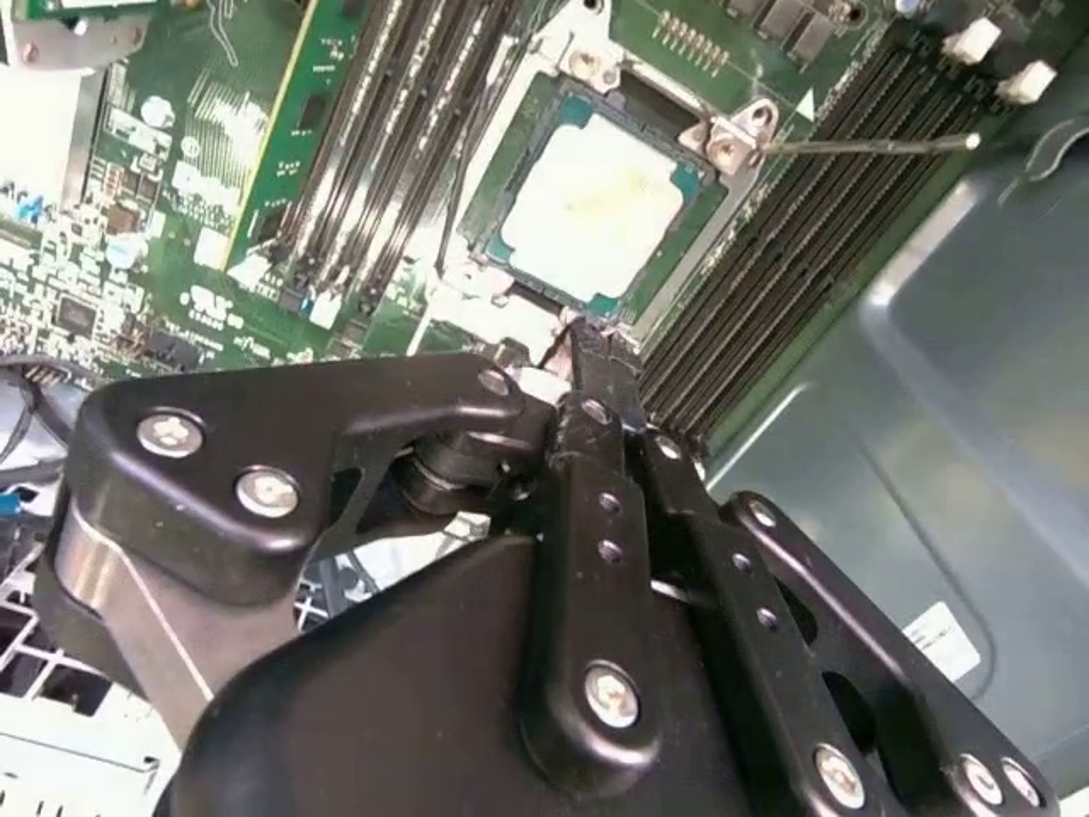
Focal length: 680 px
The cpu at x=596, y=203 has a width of 4.3 cm.
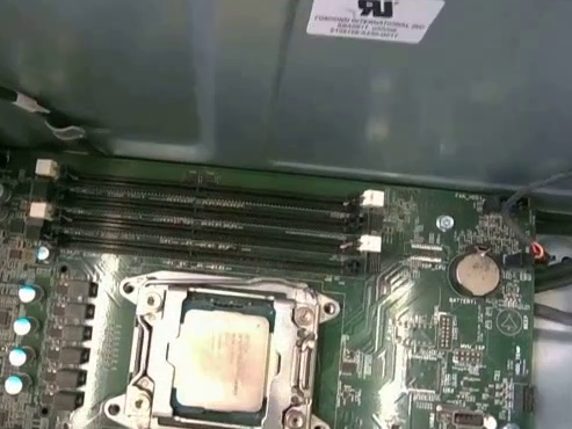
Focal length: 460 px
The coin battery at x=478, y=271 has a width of 2.4 cm.
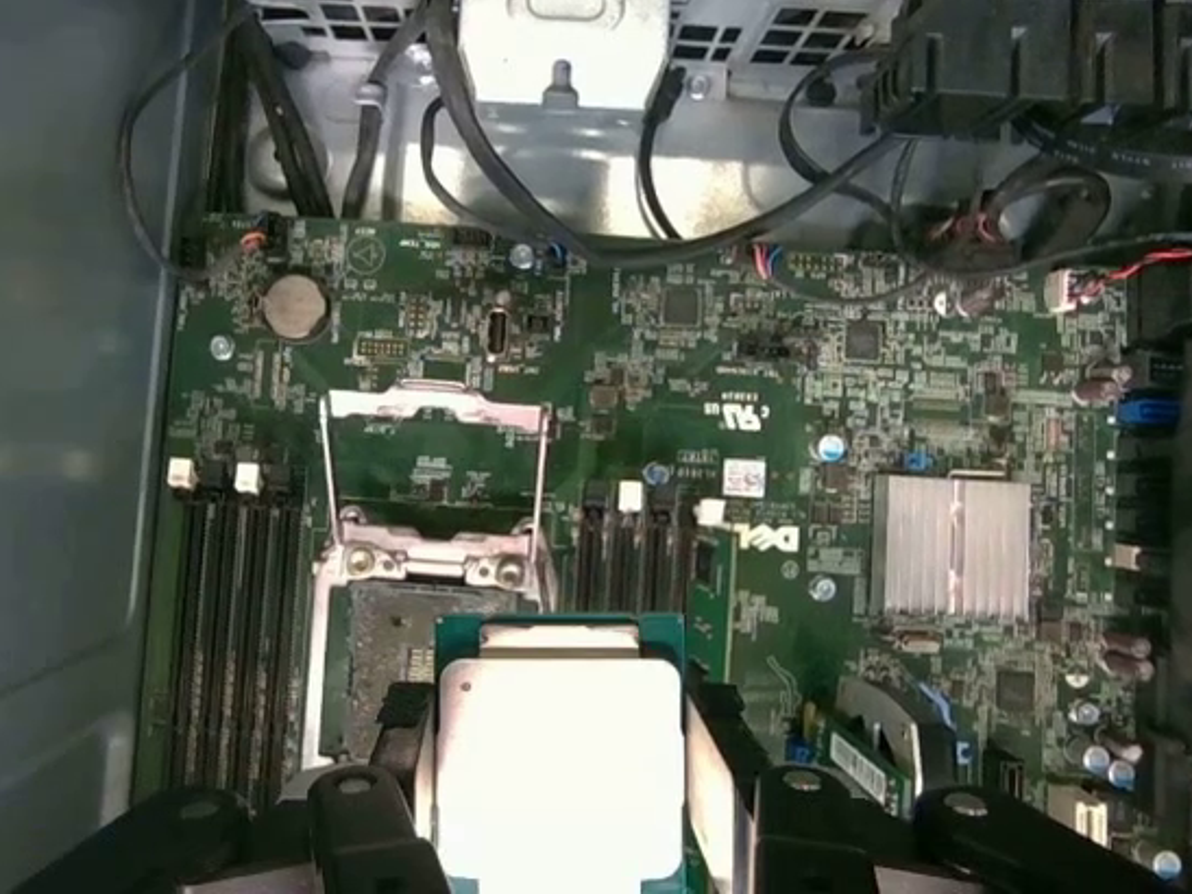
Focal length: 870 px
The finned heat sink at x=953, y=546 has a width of 4.6 cm.
